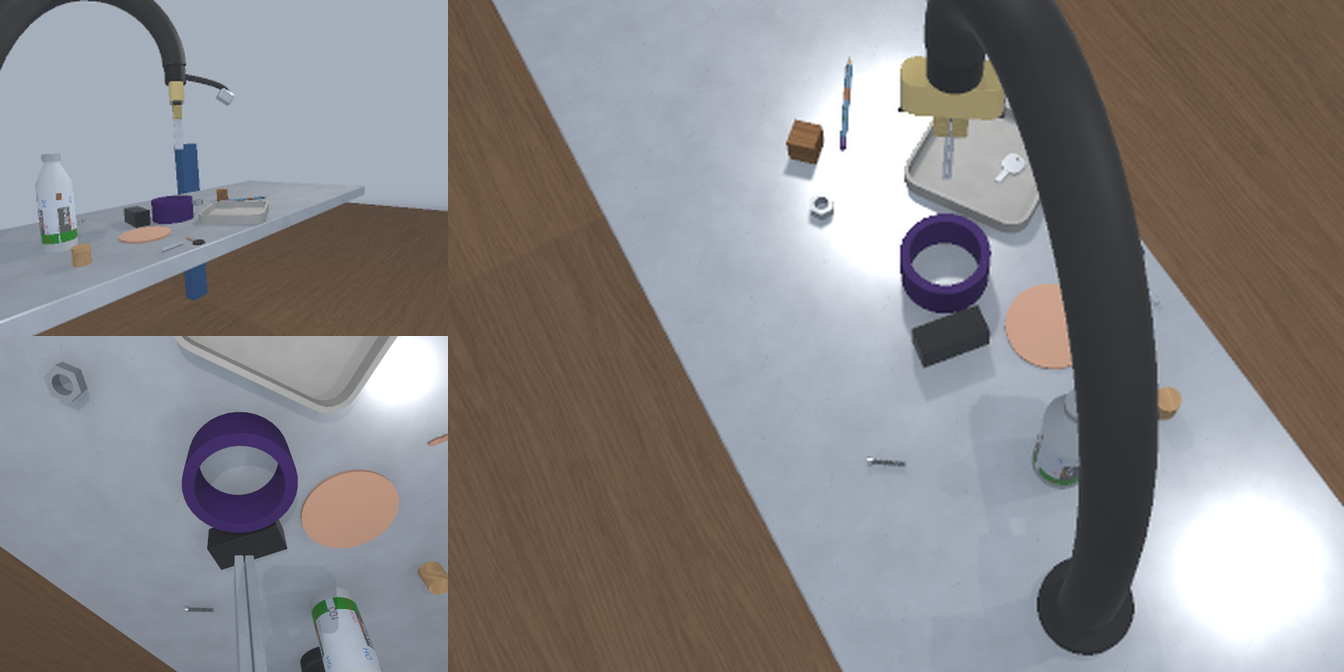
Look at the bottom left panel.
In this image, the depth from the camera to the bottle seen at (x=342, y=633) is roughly 35.0 cm.
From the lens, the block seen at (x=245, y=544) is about 31.6 cm away.
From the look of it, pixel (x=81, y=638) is 208.6 cm from the camera.
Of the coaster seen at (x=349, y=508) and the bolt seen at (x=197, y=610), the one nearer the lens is the coaster.
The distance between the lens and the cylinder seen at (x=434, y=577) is 35.5 cm.
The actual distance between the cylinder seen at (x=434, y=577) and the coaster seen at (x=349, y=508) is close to 13.6 cm.
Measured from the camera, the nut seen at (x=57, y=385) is 25.8 cm away.
